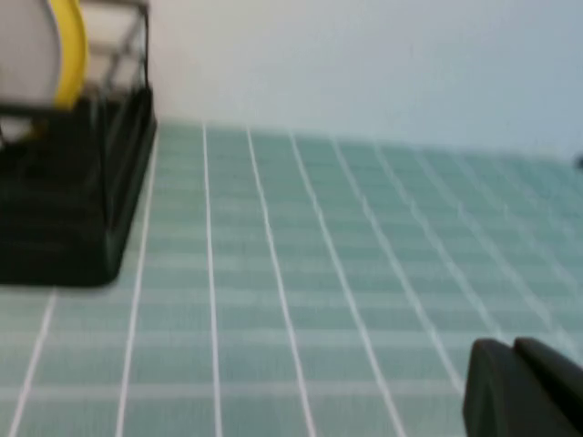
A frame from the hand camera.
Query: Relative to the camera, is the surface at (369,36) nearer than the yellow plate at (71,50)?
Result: No
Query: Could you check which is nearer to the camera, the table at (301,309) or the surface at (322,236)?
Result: The table at (301,309)
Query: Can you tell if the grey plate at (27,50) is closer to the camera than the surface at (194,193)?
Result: Yes
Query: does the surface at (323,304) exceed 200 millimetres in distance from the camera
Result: Yes
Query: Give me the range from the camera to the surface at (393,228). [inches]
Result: Roughly 14.9 inches
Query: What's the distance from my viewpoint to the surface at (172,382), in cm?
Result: Roughly 24.9 centimetres
